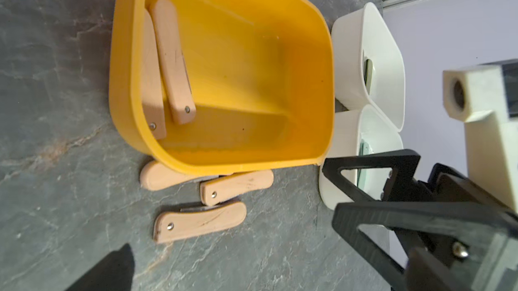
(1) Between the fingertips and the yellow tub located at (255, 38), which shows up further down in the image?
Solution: the fingertips
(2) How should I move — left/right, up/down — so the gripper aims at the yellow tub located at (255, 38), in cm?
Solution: 0.5 left; 0.7 up
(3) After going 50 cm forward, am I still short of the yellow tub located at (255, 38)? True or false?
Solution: false
